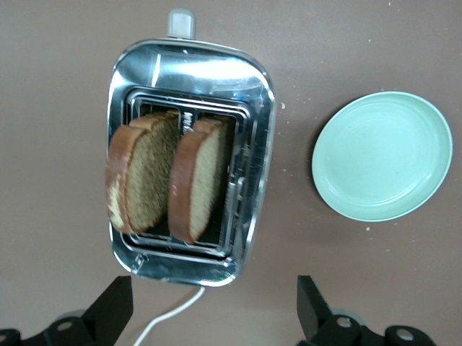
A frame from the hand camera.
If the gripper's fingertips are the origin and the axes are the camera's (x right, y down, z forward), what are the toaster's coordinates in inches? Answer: -1.4, -5.9, 2.8
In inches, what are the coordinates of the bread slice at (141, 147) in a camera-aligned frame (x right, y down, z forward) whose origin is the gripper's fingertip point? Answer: -2.5, -3.4, 2.5
